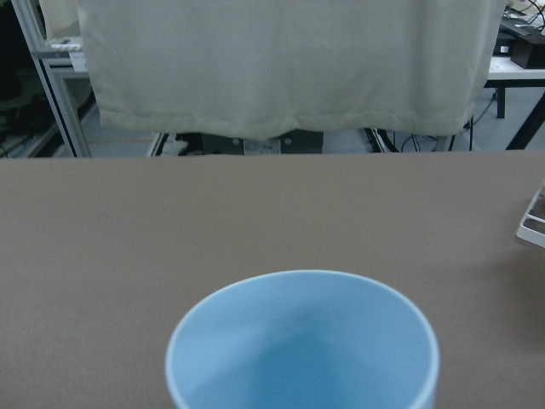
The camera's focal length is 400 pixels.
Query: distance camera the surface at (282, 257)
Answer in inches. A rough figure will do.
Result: 15 in.
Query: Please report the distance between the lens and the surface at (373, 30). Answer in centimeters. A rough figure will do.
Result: 100 cm.
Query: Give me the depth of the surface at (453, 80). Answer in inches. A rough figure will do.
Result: 41 in.
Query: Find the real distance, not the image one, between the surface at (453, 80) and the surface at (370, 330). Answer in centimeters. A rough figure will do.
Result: 105 cm.
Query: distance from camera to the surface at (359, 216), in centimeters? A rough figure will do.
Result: 44 cm.
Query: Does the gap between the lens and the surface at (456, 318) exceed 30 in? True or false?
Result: False.
